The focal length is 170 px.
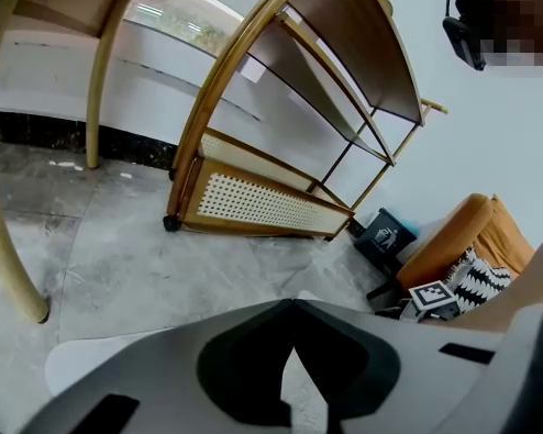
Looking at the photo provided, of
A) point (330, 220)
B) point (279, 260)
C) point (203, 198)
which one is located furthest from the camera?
point (330, 220)

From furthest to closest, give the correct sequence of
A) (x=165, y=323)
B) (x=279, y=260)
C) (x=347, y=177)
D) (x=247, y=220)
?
(x=347, y=177)
(x=279, y=260)
(x=247, y=220)
(x=165, y=323)

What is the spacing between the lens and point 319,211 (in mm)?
542

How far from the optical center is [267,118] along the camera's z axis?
56.6 cm

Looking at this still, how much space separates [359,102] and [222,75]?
297mm

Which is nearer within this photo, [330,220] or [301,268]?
[301,268]

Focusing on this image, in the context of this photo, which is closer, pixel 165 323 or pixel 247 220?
pixel 165 323

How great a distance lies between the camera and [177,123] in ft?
1.479

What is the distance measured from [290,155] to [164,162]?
0.506m

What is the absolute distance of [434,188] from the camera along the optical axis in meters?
0.764

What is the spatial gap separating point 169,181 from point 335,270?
66.7cm

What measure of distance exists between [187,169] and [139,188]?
229mm

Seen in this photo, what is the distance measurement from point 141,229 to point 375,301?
0.802 metres

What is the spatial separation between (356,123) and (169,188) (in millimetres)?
909

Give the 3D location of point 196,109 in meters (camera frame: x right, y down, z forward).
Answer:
(-0.216, -0.298, 0.405)

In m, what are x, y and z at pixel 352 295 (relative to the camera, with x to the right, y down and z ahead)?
(0.283, 0.282, 0.516)

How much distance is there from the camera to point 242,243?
0.460 m

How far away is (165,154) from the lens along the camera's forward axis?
494 mm

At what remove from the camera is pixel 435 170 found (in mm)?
757

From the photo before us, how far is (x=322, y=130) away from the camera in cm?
70.0

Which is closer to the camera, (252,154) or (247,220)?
(247,220)

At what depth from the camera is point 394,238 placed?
78.0 centimetres

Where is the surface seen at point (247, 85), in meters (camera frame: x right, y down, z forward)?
(-0.085, -0.417, 0.450)
